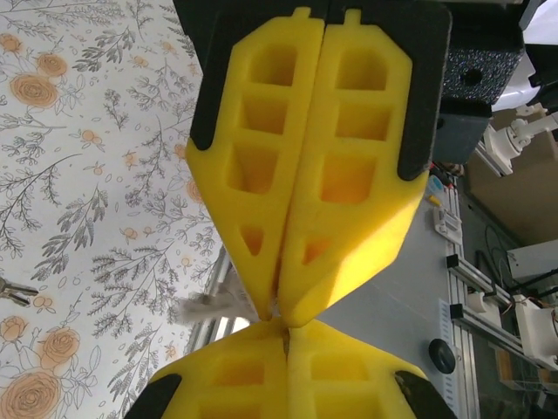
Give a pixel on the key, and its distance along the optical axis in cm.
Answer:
(16, 291), 28.6 cm

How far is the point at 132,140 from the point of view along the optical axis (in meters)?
0.40

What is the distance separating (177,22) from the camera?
51.1 centimetres

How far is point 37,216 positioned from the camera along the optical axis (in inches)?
12.36

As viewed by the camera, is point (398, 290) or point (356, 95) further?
point (398, 290)

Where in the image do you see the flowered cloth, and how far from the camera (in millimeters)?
[78, 284], 317 millimeters

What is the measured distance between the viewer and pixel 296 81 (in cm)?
7.4

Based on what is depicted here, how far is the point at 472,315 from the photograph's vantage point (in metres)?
0.73

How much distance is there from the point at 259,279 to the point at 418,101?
0.157ft

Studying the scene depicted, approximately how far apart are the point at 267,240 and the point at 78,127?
38.1 cm

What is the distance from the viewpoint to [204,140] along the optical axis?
7.5cm

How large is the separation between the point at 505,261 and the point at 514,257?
109 millimetres

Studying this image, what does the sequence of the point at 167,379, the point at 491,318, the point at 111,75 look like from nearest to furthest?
the point at 167,379 < the point at 111,75 < the point at 491,318

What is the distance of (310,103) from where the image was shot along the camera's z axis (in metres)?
0.07

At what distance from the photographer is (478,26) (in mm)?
101

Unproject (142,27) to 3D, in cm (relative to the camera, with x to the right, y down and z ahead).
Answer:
(-19.3, -25.3, 46.6)

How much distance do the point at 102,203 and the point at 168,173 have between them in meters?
0.09

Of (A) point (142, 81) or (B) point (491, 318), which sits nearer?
(A) point (142, 81)

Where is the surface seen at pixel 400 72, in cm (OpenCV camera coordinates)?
(2.5, -2.9, 7.0)
